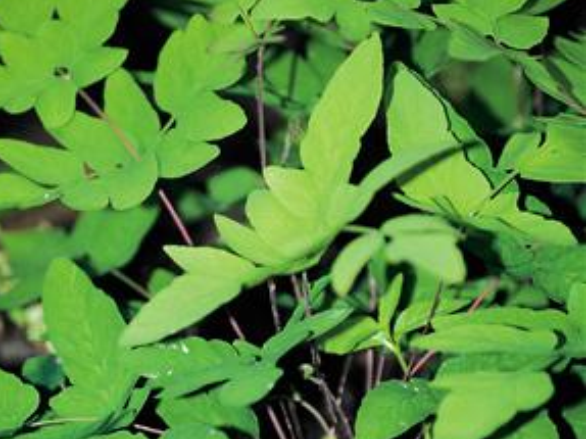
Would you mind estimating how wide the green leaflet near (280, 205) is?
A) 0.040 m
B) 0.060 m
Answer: B
